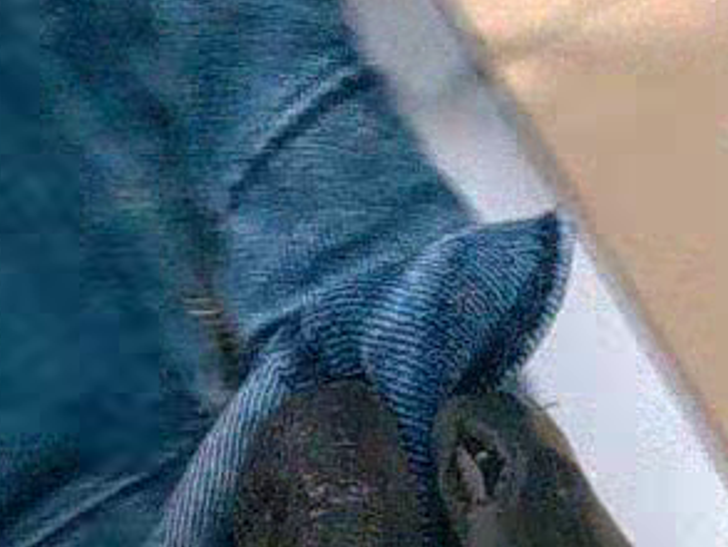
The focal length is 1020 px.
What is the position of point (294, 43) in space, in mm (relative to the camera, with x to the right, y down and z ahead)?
(-8, -27, 119)

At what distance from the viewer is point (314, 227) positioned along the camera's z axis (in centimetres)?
10.8

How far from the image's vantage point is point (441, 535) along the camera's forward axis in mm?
75

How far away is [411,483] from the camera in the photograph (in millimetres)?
73

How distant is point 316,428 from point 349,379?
0.013 metres

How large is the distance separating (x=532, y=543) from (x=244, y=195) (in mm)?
55

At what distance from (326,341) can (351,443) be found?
0.065 ft

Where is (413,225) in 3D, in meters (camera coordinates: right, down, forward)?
(0.005, -0.005, 0.109)

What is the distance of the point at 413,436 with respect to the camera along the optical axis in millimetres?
84

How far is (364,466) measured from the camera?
0.069 meters

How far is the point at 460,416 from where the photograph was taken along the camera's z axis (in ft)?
0.267

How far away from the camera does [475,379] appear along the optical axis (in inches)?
3.53

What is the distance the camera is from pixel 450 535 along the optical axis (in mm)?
72

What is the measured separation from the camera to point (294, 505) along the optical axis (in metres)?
0.065

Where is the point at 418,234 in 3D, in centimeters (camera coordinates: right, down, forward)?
(0.6, -0.4, 10.9)
